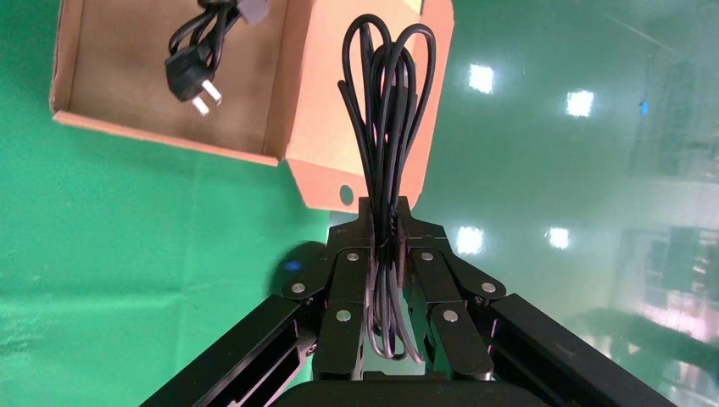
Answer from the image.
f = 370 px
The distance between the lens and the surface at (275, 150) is 38.2 cm.
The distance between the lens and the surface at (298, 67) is 36.9 cm.
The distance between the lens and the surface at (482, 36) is 53.9 cm.
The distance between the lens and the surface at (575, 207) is 70.5 cm.
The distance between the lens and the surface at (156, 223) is 35.6 cm.
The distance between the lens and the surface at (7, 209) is 30.1 cm.
